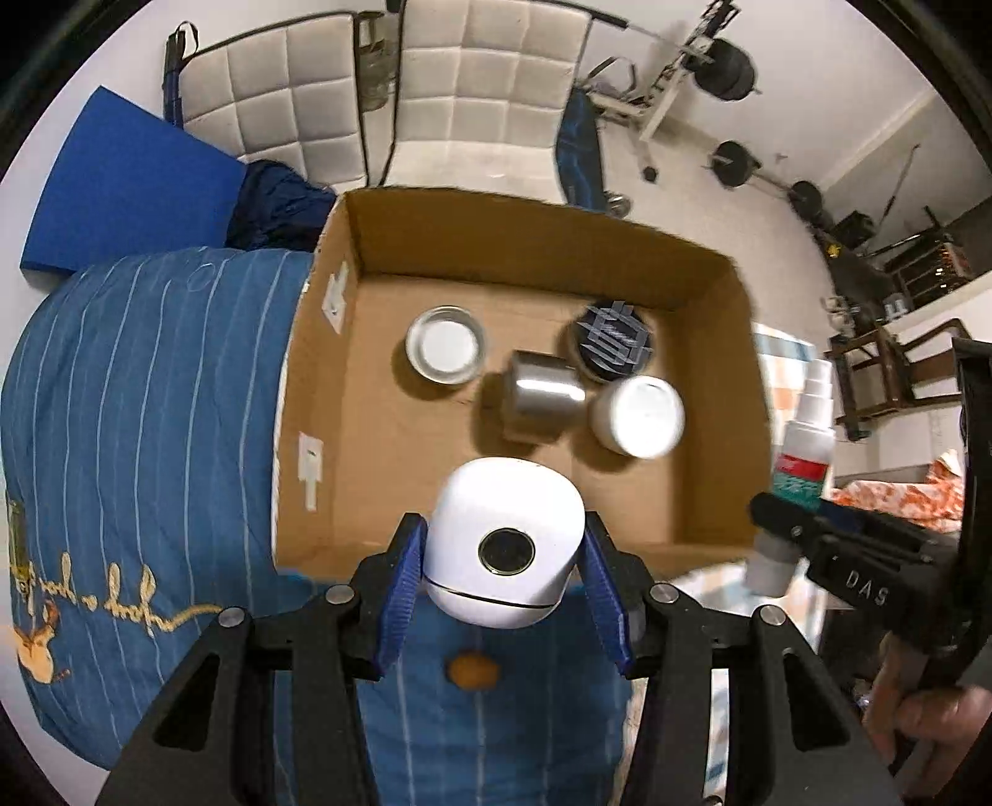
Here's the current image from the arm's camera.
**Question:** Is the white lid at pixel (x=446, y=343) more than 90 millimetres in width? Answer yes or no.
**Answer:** No

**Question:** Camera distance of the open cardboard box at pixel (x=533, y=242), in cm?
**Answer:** 27.3 centimetres

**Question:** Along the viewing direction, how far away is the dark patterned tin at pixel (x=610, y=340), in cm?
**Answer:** 30.5 centimetres

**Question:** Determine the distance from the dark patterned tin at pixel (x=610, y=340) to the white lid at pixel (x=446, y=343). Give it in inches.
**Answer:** 5.3 inches

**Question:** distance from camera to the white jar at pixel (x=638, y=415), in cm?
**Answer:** 28.3 centimetres

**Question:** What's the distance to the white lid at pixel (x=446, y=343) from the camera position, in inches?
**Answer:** 11.2 inches

